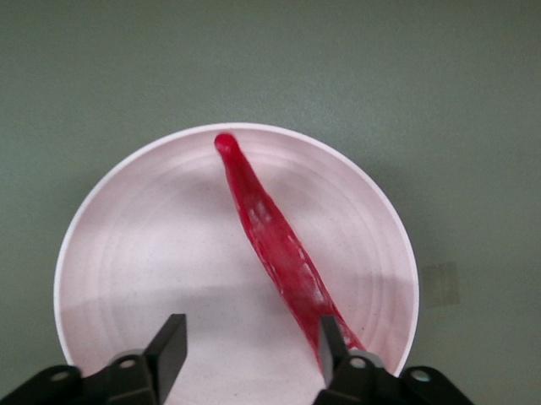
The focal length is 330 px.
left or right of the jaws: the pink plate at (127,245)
left
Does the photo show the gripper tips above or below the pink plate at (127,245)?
below
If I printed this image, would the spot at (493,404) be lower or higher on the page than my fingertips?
lower
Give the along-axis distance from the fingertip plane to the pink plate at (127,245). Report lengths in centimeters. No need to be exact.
3
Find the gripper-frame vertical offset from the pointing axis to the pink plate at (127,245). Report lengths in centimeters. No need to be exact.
up by 4
